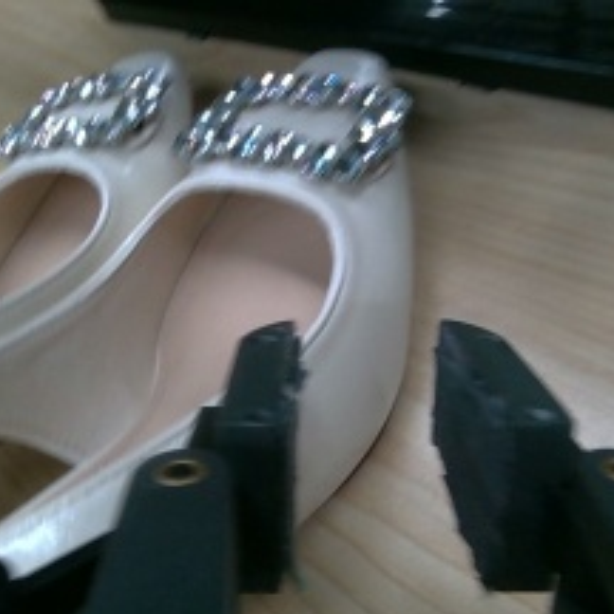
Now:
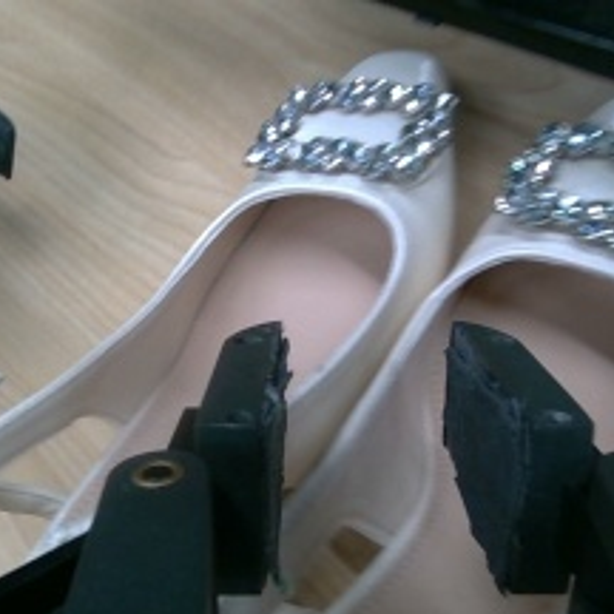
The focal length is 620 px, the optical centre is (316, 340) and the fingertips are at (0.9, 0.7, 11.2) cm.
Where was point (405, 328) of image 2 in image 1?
[104, 263]
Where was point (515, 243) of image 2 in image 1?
[192, 178]
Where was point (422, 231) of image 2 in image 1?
[131, 188]
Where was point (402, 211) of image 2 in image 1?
[109, 171]
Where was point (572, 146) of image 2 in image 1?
[250, 93]
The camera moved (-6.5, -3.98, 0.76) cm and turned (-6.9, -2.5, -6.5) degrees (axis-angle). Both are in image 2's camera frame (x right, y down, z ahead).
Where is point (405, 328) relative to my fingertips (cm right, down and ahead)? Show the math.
In image 1: (104, 263)
Lens distortion: small
Corrected for the turn = (104, 263) rotated by (6.9, 2.5, 6.5) degrees = (143, 165)
Shift in x = 143 - 405 = -262 px
Pixels from centre = 143 - 316 = -173 px
Depth = (focal length * move right - pixels from centre * move ahead) / shift = (620 * (-6.5) - (-173) * 0.76) / (-262) = (-4030 - (-131.48)) / (-262) = -3898.52 / (-262) = 14.9 cm
Right of the camera = (x - centre x) * depth / focal length = (405 - 316) * 14.9 / 620 = 2.1 cm
Down from the camera = (y - centre y) * depth / focal length = (328 - 340) * 14.9 / 620 = -0.3 cm
Offset = (right, down, depth) - fingertips = (2.1, -0.3, 14.9) - (0.9, 0.7, 11.2) = (1.2, -1.0, 3.7) cm
Between the fingers? no
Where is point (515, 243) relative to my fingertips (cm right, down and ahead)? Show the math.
In image 1: (192, 178)
Lens distortion: small
Corrected for the turn = (192, 178) rotated by (6.9, 2.5, 6.5) degrees = (239, 85)
Shift in x = 239 - 515 = -276 px
Pixels from centre = 239 - 316 = -77 px
Depth = (focal length * move right - pixels from centre * move ahead) / shift = (620 * (-6.5) - (-77) * 0.76) / (-276) = (-4030 - (-58.52)) / (-276) = -3971.48 / (-276) = 14.4 cm
Right of the camera = (x - centre x) * depth / focal length = (515 - 316) * 14.4 / 620 = 4.6 cm
Down from the camera = (y - centre y) * depth / focal length = (243 - 340) * 14.4 / 620 = -2.3 cm
Offset = (right, down, depth) - fingertips = (4.6, -2.3, 14.4) - (0.9, 0.7, 11.2) = (3.7, -3.0, 3.2) cm
Between the fingers? no
